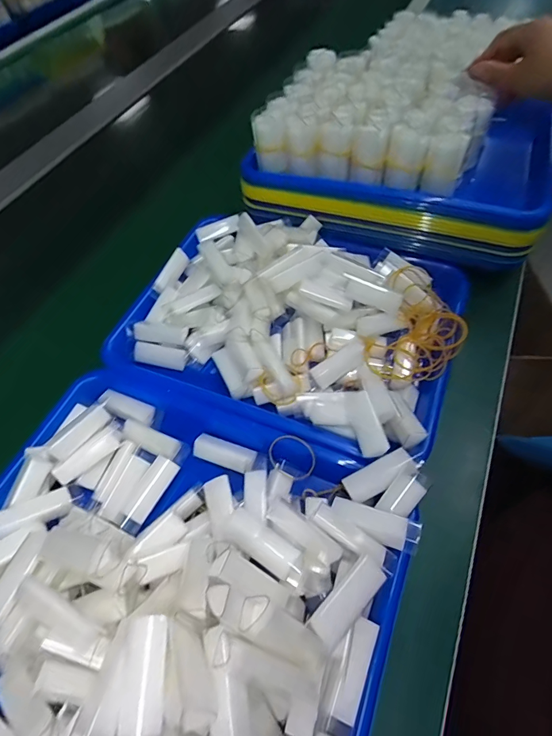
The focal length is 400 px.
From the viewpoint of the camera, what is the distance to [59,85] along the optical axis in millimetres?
1151

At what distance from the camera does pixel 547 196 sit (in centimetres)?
63.8

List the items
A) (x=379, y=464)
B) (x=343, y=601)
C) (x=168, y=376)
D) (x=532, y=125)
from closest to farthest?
(x=343, y=601), (x=379, y=464), (x=168, y=376), (x=532, y=125)

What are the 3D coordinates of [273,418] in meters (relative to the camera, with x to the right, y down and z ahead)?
(-0.002, 0.045, 0.351)

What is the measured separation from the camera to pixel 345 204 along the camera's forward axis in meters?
0.437

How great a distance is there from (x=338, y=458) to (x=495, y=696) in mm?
285

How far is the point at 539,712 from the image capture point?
35.8 centimetres

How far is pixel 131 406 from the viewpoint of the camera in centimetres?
38.1

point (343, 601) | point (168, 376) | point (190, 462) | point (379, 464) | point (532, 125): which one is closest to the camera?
point (343, 601)

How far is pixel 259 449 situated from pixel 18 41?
129.7 cm

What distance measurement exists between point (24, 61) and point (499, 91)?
1.207 metres

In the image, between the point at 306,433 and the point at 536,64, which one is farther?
the point at 536,64

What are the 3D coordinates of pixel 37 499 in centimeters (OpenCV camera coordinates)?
(-19.4, 10.7, 32.2)

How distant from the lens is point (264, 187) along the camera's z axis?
17.88 inches

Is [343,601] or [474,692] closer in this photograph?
[343,601]

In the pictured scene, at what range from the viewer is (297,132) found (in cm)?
41.1

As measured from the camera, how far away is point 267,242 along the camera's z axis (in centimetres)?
41.7

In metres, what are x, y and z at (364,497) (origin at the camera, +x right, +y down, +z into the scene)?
(0.070, 0.103, 0.316)

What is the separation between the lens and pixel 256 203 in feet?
1.561

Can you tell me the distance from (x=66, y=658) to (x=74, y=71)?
1.494 metres

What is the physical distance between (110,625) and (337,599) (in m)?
0.145

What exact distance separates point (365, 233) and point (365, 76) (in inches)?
6.94
